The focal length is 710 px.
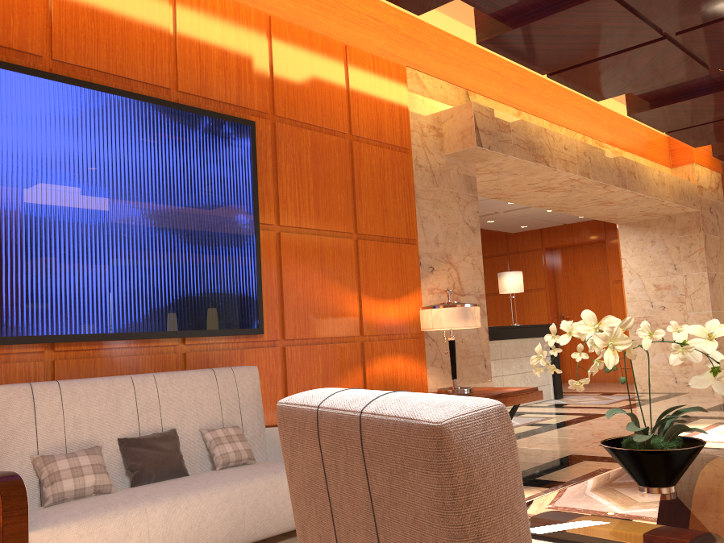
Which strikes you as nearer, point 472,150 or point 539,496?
point 539,496

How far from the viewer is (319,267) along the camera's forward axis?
5.25 m

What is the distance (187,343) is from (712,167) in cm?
1016

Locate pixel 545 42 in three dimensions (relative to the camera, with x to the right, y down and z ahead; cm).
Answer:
(143, -179, 554)

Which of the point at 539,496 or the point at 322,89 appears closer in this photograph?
the point at 539,496

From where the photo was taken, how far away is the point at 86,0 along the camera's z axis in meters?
4.10

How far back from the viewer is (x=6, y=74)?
3669 mm

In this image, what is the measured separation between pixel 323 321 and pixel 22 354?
2137 mm

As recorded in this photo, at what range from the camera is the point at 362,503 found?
1043mm

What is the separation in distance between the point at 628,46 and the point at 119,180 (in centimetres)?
410

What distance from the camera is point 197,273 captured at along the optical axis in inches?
173

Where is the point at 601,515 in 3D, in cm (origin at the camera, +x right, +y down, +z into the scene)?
(71, 72, 213)

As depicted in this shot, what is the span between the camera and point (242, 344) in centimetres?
469

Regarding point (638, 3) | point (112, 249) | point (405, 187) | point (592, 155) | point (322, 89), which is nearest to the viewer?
point (112, 249)

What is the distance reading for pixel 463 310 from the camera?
17.0 feet

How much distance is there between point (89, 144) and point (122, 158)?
0.20 meters

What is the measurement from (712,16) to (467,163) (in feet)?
8.08

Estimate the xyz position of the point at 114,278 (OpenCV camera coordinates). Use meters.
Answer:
(-1.38, 0.04, 4.00)

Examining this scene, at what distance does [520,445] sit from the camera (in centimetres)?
665

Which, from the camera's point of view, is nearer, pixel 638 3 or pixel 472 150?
pixel 638 3

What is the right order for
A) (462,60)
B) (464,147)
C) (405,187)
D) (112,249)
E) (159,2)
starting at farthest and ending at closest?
(462,60), (464,147), (405,187), (159,2), (112,249)

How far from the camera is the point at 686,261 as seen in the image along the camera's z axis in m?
11.1

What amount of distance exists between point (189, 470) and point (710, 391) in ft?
30.1
